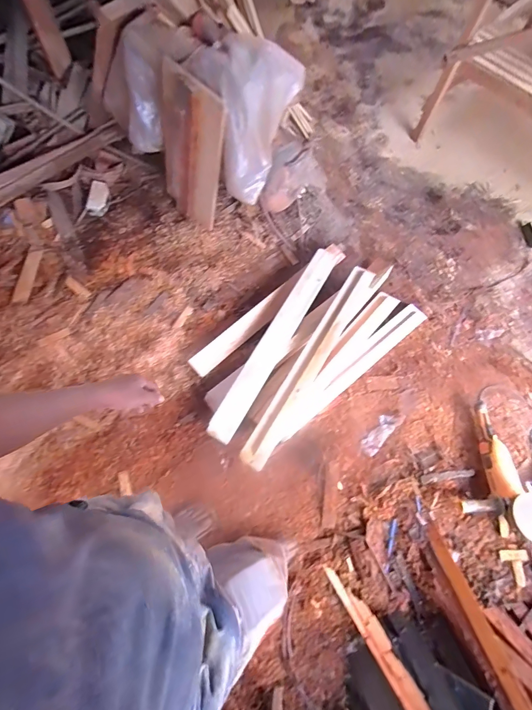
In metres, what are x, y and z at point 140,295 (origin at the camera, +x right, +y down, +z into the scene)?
(-0.564, -0.268, 1.597)

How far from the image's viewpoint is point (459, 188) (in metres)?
1.899

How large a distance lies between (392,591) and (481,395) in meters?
0.815

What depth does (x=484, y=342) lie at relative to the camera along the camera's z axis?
1619 mm

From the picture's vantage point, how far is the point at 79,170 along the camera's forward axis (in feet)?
5.751

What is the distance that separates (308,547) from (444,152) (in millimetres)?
2104

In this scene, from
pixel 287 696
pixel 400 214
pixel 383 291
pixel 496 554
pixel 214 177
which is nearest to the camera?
pixel 287 696

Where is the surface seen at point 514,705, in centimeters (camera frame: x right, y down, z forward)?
(64.8, 91.5, 93.5)

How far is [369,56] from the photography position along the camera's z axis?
85.15 inches

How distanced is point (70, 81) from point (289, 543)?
251.8 cm

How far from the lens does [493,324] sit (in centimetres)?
165.8

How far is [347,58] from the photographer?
84.79 inches

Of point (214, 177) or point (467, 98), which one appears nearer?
point (214, 177)

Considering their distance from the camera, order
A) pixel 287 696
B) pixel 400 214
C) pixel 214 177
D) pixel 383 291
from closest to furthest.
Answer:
pixel 287 696
pixel 214 177
pixel 383 291
pixel 400 214

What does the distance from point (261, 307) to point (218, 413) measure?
48.7 centimetres

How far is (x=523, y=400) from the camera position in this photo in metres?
1.491

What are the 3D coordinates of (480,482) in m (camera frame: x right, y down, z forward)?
(0.765, 0.454, 1.270)

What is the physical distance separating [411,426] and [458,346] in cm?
46.9

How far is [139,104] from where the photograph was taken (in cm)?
148.3

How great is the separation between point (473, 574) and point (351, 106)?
7.796 ft

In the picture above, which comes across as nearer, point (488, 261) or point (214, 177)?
point (214, 177)

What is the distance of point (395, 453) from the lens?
1.352m

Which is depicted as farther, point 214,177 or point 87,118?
point 87,118
